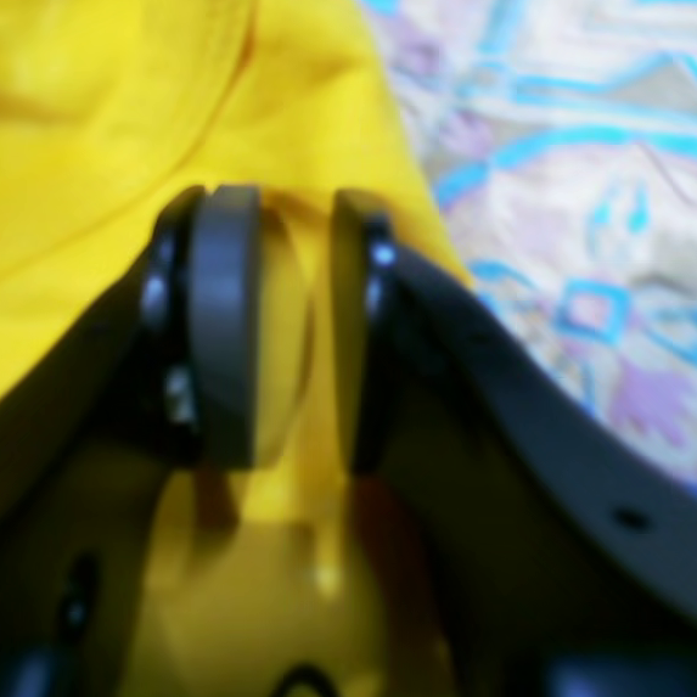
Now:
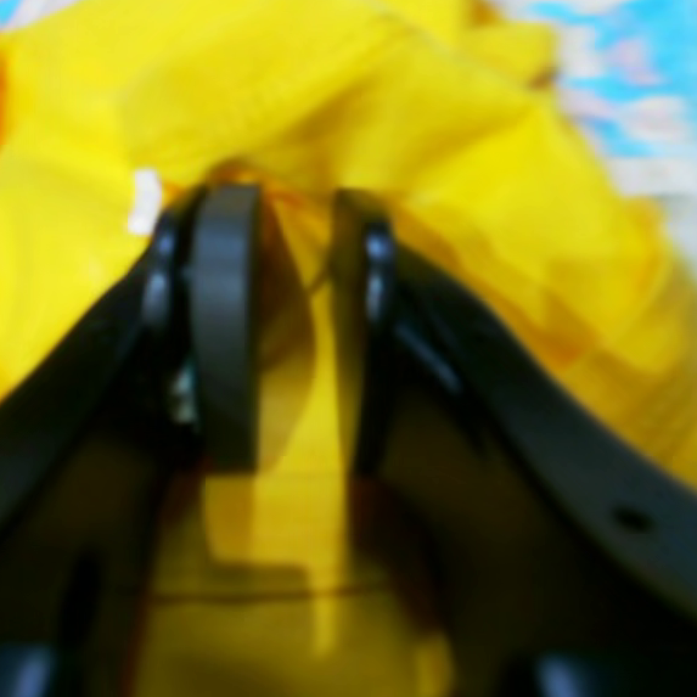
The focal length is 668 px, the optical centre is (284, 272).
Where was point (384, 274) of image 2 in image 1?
on the gripper
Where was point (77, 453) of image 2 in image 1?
on the gripper
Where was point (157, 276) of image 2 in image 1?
on the gripper
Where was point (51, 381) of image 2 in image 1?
on the gripper
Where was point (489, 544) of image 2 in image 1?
on the gripper
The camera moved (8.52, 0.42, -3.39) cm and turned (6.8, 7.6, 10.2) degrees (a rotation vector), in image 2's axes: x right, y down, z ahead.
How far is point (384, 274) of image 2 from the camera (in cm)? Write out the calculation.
In image 1: it moves with the camera, so can't triangulate
Depth ≈ 9.3 cm
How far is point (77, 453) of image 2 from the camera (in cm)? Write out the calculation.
In image 1: it moves with the camera, so can't triangulate
Depth ≈ 6.8 cm
